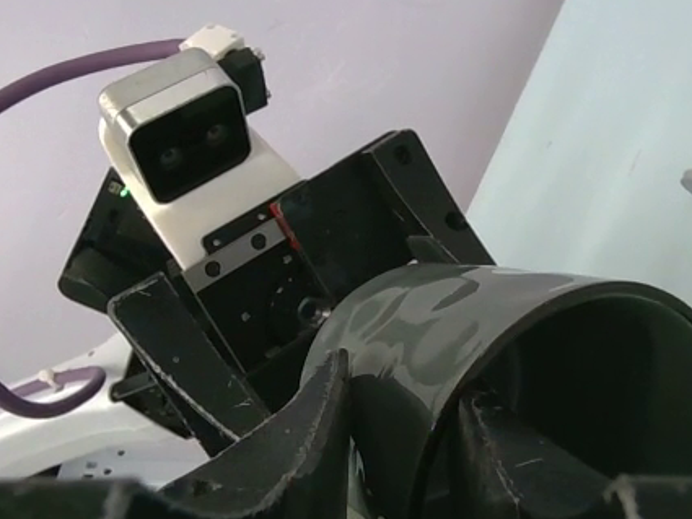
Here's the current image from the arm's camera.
more distant of the spot at pixel (106, 82) / the spot at pixel (647, 441) - The spot at pixel (106, 82)
3D dist the spot at pixel (647, 441) to the spot at pixel (497, 114) - 28.5 inches
spatial distance the spot at pixel (106, 82) to the spot at pixel (204, 157) - 19.9 inches
